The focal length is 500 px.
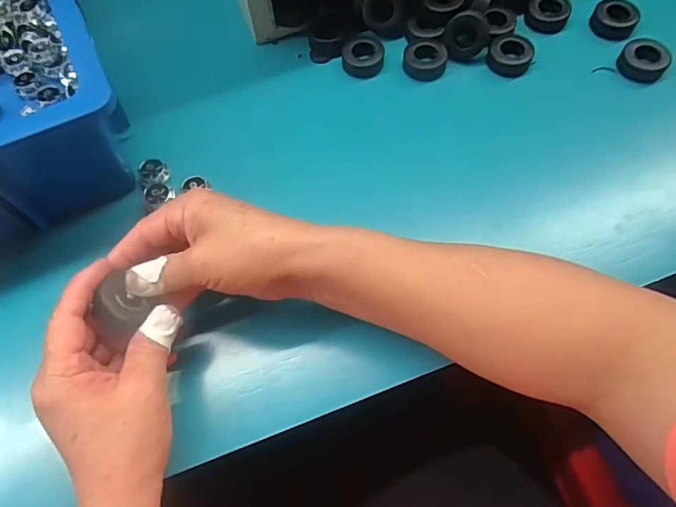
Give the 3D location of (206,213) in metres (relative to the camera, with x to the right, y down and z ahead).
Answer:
(-0.081, -0.024, 0.300)

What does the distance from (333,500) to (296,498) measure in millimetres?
40

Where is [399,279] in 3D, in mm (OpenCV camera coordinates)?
(36, 15, 294)

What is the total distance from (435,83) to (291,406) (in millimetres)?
328

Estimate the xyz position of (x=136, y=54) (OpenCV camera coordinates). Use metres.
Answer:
(-0.197, -0.194, 0.472)

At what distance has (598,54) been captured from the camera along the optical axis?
48.8 centimetres

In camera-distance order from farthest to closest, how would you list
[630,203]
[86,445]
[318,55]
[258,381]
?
1. [318,55]
2. [630,203]
3. [258,381]
4. [86,445]

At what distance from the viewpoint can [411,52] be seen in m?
0.466

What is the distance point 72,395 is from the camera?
10.15 inches

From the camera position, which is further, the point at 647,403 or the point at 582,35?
the point at 582,35

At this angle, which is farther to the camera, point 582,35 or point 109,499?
point 582,35

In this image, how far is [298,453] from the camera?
1.803 ft

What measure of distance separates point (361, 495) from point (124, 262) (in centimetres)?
36.1

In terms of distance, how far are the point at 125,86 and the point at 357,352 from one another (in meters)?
0.328

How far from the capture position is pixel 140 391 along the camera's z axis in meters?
0.273

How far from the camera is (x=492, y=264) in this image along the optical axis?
0.294m

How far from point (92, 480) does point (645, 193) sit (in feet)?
1.458

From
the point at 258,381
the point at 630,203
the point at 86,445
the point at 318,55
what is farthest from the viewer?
the point at 318,55

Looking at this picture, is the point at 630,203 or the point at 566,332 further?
the point at 630,203

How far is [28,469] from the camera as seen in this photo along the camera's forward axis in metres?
0.319

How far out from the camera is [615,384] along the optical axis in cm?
27.6

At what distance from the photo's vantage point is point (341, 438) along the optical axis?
1.790 ft

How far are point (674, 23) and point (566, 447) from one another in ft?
1.753
